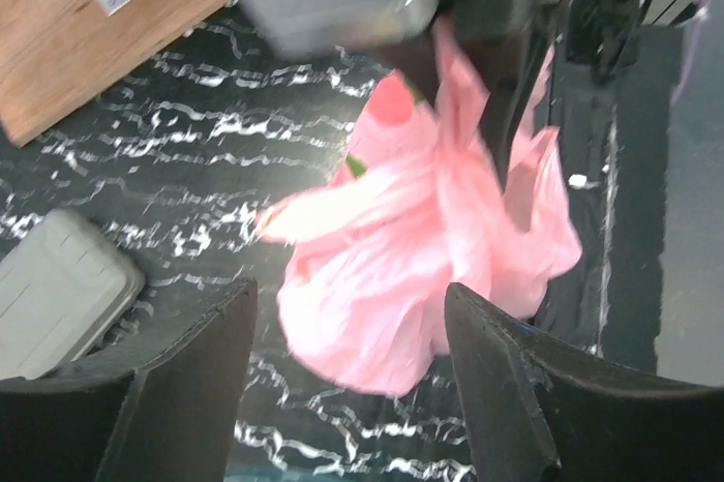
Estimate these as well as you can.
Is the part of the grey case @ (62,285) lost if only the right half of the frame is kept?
yes
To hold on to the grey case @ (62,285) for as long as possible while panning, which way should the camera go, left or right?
left
